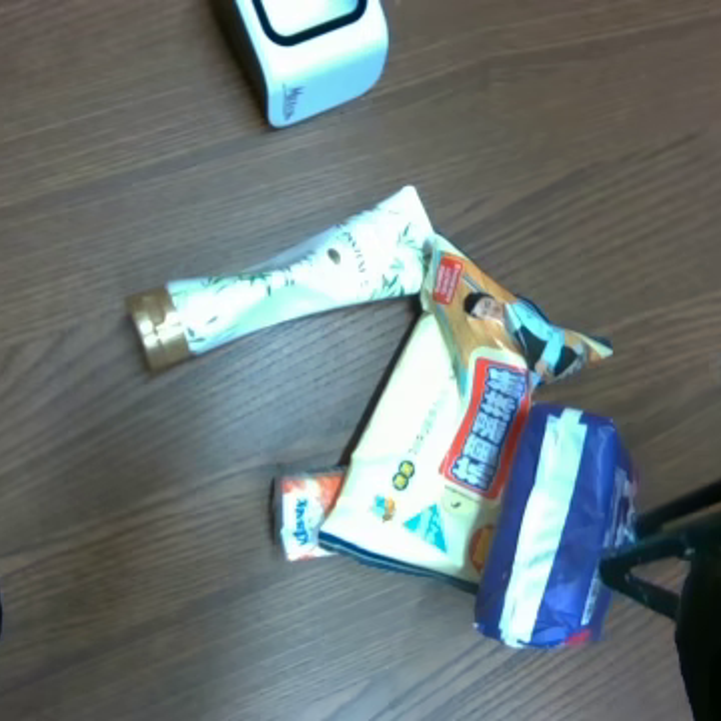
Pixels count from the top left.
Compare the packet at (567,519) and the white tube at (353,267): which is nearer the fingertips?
The packet
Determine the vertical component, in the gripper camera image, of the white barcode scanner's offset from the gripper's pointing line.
Up by 7.3 cm
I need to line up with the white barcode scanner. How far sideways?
Left by 1.1 cm
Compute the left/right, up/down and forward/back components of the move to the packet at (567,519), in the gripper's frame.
Right by 12.9 cm, then down by 15.6 cm, then forward by 20.4 cm
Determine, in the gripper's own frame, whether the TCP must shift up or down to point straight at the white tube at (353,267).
Down
